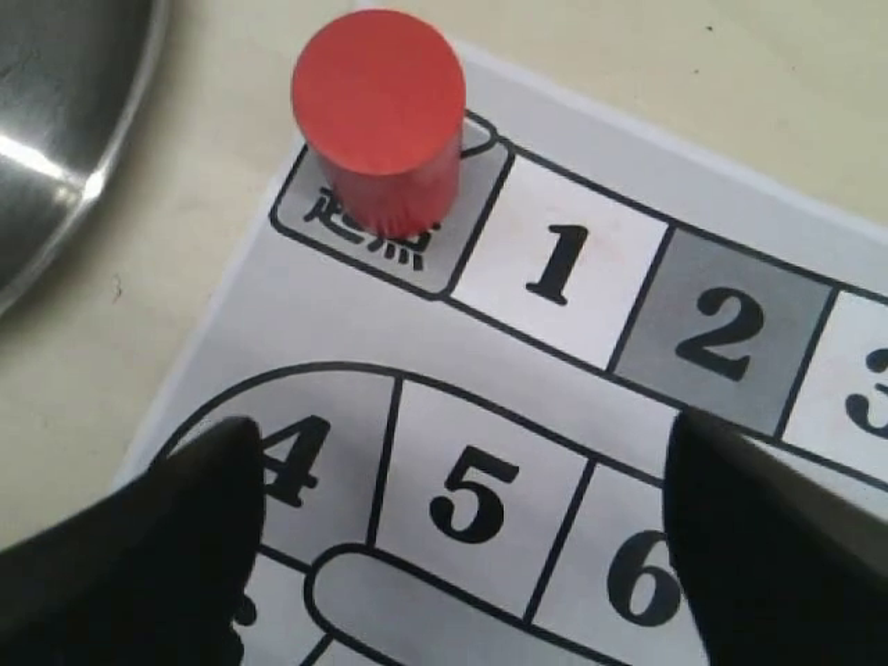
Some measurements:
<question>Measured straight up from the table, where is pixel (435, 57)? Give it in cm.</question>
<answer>5.4 cm</answer>
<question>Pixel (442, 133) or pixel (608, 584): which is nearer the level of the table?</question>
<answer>Pixel (608, 584)</answer>
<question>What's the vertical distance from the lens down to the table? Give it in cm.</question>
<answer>18.0 cm</answer>
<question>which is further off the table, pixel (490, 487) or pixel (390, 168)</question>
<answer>Pixel (390, 168)</answer>
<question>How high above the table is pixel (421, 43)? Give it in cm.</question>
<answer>5.4 cm</answer>
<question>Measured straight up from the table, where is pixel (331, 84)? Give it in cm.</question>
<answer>5.4 cm</answer>
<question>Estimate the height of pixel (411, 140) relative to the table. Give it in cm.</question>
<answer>5.4 cm</answer>
